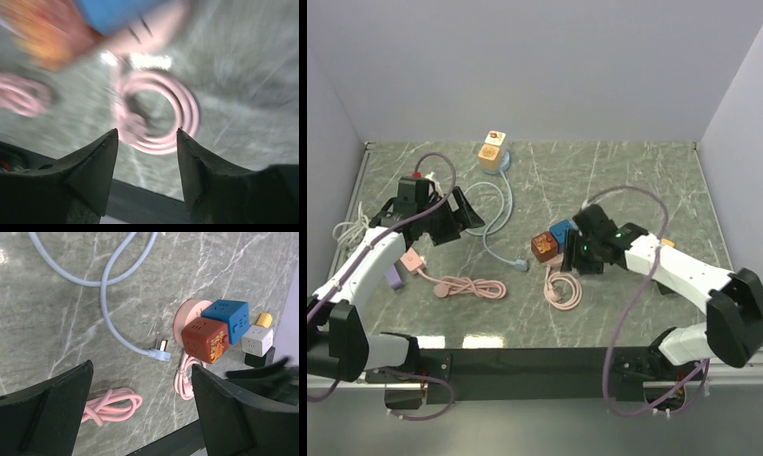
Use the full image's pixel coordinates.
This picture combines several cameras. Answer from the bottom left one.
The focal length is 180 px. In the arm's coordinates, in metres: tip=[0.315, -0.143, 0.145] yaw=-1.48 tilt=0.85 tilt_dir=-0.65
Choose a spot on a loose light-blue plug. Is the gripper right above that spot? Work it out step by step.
Loose light-blue plug: pixel (160, 351)
Going straight down, the gripper lands at: (85, 334)
Offset right in the image ≈ 0.112 m
Offset up in the image ≈ -0.038 m
Image right, in the arm's axes = (cos(yaw), sin(yaw)) = (cos(-1.48), sin(-1.48)) = (0.091, -0.996)
Image up, in the arm's axes = (-sin(yaw), cos(yaw)) = (0.996, 0.091)
Move = offset right × image right + offset up × image up = 0.112 × (0.091, -0.996) + (-0.038) × (0.996, 0.091) = (-0.028, -0.115) m
Target = tip + move = (0.315, -0.143) + (-0.028, -0.115) = (0.287, -0.258) m
Length of the move = √((-0.028)² + (-0.115)²) = 0.118 m
Lined up (within 0.02 m)? 0.118 ≥ 0.02, so no
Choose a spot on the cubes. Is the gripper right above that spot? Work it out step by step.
Cubes: pixel (204, 341)
Going straight down, the gripper lands at: (85, 334)
Offset right in the image ≈ 0.153 m
Offset up in the image ≈ -0.016 m
Image right, in the arm's axes = (cos(yaw), sin(yaw)) = (cos(-1.48), sin(-1.48)) = (0.091, -0.996)
Image up, in the arm's axes = (-sin(yaw), cos(yaw)) = (0.996, 0.091)
Move = offset right × image right + offset up × image up = 0.153 × (0.091, -0.996) + (-0.016) × (0.996, 0.091) = (-0.002, -0.154) m
Target = tip + move = (0.315, -0.143) + (-0.002, -0.154) = (0.313, -0.297) m
Length of the move = √((-0.002)² + (-0.154)²) = 0.154 m
Lined up (within 0.02 m)? 0.154 ≥ 0.02, so no
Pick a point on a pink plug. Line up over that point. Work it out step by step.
Pink plug: pixel (189, 316)
Going straight down, the gripper lands at: (85, 334)
Offset right in the image ≈ 0.172 m
Offset up in the image ≈ 0.016 m
Image right, in the arm's axes = (cos(yaw), sin(yaw)) = (cos(-1.48), sin(-1.48)) = (0.091, -0.996)
Image up, in the arm's axes = (-sin(yaw), cos(yaw)) = (0.996, 0.091)
Move = offset right × image right + offset up × image up = 0.172 × (0.091, -0.996) + 0.016 × (0.996, 0.091) = (0.032, -0.170) m
Target = tip + move = (0.315, -0.143) + (0.032, -0.170) = (0.347, -0.313) m
Length of the move = √(0.032² + (-0.170)²) = 0.173 m
Lined up to begin with (within 0.02 m)? 0.173 ≥ 0.02, so no
